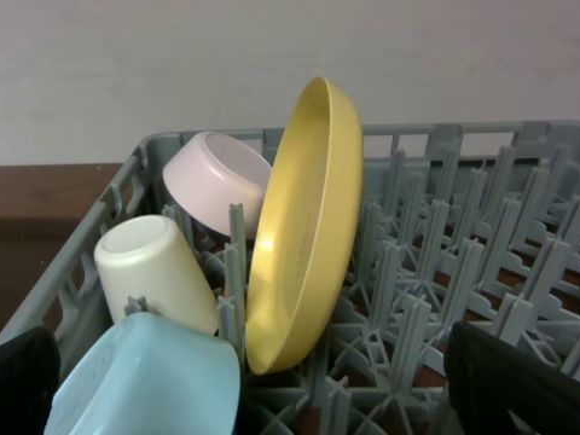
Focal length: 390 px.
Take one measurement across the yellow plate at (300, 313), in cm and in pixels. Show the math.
Real size ≈ 14.4 cm
Opposite edges: (275, 370), (337, 89)
Size in pixels = √((337 - 275)² + (370 - 89)²) = 288 px
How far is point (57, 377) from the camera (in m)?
0.096
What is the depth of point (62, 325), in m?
0.247
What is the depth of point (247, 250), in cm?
34.6
